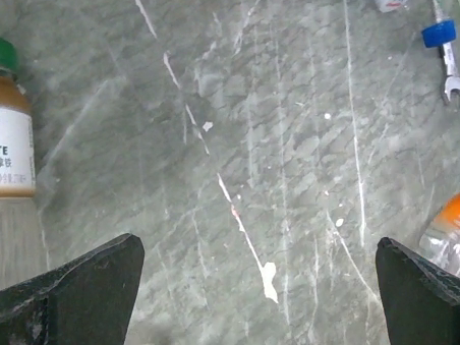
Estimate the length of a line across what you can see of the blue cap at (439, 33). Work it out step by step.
Real size ≈ 3.0 cm
Opposite edges: (424, 40), (455, 28)
Size in pixels = √((455 - 424)² + (40 - 28)²) = 33 px
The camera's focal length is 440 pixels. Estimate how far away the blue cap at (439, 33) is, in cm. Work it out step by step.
Distance = focal length · real size / size in pixels = 440 · 3.0 / 33 = 40.0 cm
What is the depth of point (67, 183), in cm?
29.8
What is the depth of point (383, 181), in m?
0.414
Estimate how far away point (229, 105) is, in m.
0.353
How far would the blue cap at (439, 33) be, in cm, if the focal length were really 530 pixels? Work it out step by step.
Distance = focal length · real size / size in pixels = 530 · 3.0 / 33 = 48.2 cm
